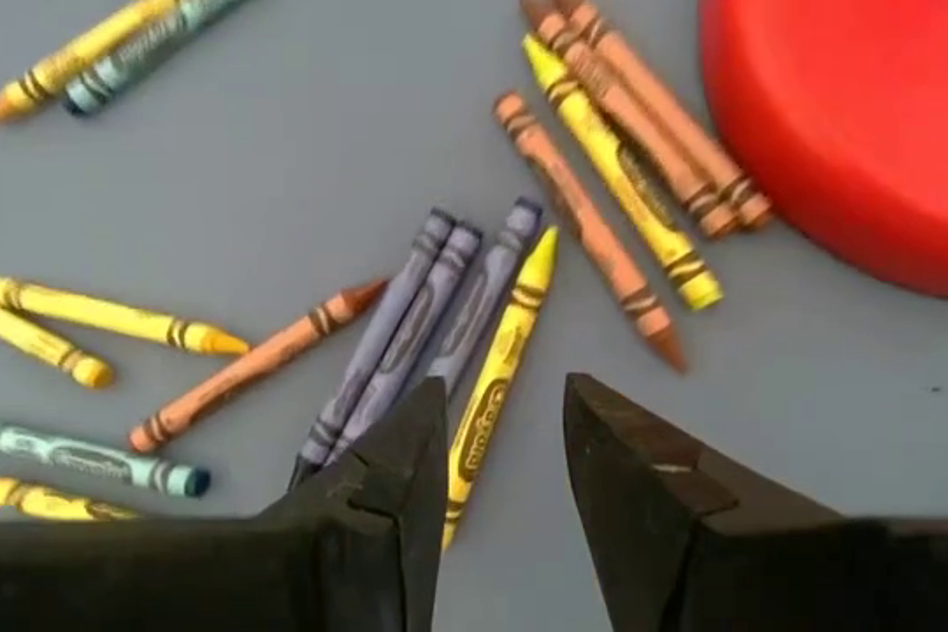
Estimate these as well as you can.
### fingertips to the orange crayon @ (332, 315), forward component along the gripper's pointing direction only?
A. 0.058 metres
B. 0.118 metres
A

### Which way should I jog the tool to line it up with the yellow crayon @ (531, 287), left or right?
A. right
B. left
A

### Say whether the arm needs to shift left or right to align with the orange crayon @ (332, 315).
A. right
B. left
B

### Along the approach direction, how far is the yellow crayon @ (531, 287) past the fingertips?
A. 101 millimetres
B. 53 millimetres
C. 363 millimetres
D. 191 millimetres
B

